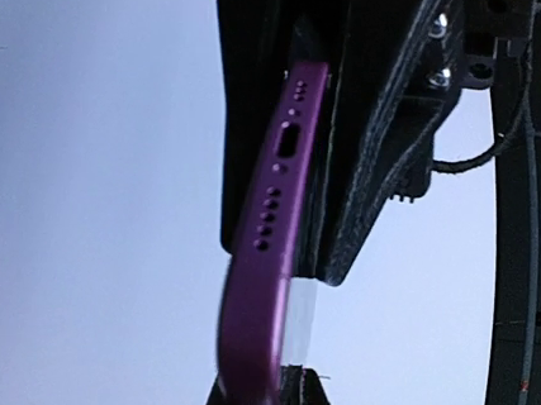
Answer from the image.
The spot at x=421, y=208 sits 71.5 cm from the camera.
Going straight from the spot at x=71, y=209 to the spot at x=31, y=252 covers 8.2 cm.
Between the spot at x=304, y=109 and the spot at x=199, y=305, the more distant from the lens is the spot at x=199, y=305.
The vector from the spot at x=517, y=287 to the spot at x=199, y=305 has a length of 201.7 cm.
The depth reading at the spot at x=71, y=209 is 53.7 cm.
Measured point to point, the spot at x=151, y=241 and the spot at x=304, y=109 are 52.5 cm apart.
